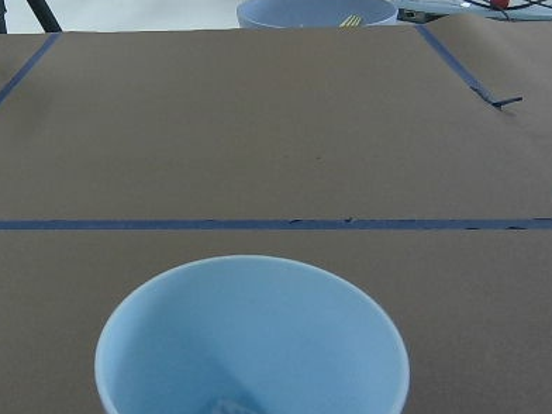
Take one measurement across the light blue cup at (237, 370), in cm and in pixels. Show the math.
Physical size: about 7.4 cm
Endpoints: (96, 370), (407, 370)
Size in the image = 407 - 96 = 311 px
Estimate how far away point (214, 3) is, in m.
1.259
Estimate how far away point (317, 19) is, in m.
0.890
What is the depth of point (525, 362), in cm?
26.4
